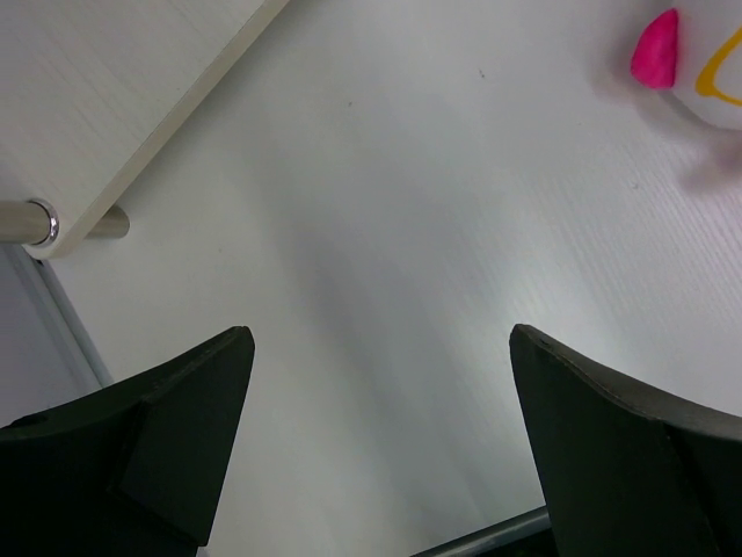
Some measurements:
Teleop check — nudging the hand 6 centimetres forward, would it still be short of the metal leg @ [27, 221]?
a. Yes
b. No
a.
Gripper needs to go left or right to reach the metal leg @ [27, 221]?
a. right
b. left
b.
